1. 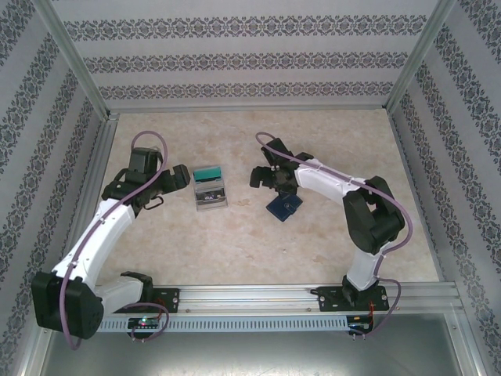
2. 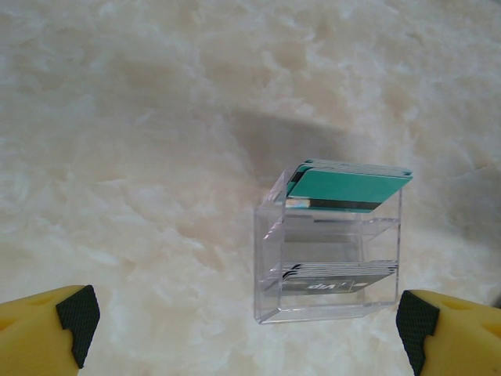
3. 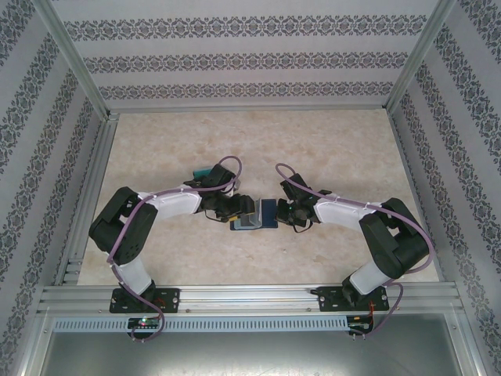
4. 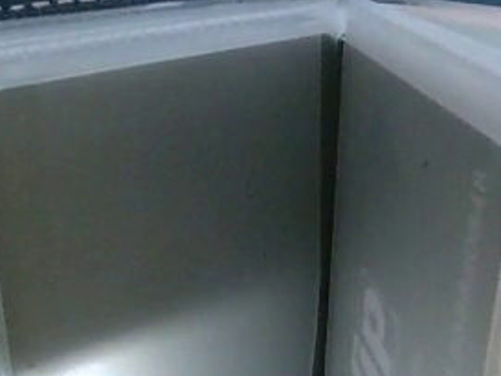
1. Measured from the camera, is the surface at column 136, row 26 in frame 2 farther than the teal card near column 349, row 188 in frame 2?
Yes.
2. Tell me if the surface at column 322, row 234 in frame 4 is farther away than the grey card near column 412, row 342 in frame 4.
Yes.
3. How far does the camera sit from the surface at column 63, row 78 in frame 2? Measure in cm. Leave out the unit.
25.1
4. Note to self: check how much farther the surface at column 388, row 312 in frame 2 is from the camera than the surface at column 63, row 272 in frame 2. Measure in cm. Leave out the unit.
6.7
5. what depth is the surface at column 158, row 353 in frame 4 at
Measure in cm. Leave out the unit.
9.7
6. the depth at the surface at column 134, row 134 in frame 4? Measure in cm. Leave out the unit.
8.4
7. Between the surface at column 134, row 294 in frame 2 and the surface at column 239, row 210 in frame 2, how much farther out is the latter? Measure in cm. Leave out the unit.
3.6
